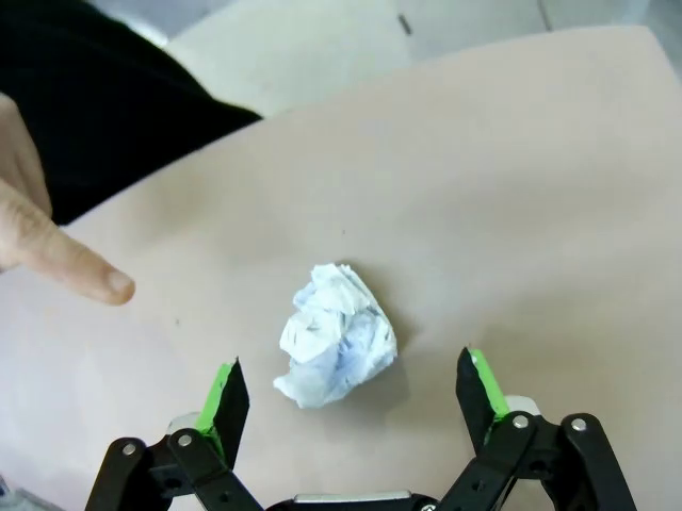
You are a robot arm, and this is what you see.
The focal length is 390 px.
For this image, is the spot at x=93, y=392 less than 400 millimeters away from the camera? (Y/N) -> Y
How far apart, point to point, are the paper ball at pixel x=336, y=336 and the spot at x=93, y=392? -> approximately 230 millimeters
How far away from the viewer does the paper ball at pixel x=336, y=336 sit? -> approximately 155 millimeters
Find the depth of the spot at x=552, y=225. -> approximately 152 millimeters
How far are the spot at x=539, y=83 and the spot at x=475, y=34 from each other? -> approximately 1089 millimeters
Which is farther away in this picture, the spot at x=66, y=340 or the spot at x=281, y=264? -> the spot at x=66, y=340
